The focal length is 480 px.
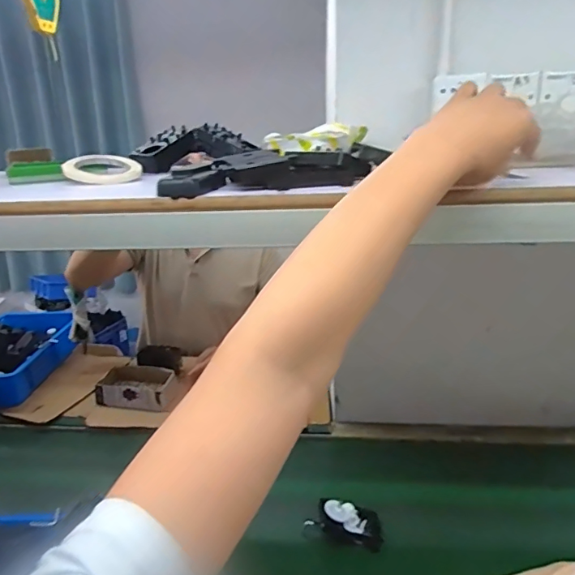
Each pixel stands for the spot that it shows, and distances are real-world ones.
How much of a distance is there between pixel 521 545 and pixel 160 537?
738mm

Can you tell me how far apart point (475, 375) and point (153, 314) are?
2.916 ft

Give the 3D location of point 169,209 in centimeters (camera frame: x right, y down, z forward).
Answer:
(-12.6, -8.3, 50.6)

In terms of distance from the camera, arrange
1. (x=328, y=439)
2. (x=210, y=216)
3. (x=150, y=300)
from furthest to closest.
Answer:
(x=150, y=300) → (x=328, y=439) → (x=210, y=216)

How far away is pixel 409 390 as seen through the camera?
1172 millimetres

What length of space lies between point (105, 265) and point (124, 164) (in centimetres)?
59.3

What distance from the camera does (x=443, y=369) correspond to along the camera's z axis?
115.6 centimetres

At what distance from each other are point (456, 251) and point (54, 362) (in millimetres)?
1088

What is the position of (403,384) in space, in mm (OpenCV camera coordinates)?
(274, 229, 1173)

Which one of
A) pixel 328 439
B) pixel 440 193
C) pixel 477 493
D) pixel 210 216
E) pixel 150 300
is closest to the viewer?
pixel 440 193

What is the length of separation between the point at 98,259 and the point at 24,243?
0.710 metres

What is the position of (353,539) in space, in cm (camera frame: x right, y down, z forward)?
(10.5, 40.7, 79.6)

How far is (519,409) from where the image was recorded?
1.111 meters

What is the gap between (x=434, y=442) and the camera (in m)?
1.036

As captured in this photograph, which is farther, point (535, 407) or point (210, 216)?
point (535, 407)

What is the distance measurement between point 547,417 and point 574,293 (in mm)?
274

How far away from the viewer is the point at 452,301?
114.1cm

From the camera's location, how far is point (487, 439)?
3.393 feet

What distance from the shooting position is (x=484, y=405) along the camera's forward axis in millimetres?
1134

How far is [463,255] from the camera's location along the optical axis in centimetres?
111.9

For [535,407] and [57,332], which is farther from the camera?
[57,332]

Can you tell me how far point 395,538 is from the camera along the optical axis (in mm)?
811

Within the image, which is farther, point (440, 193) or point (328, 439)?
point (328, 439)
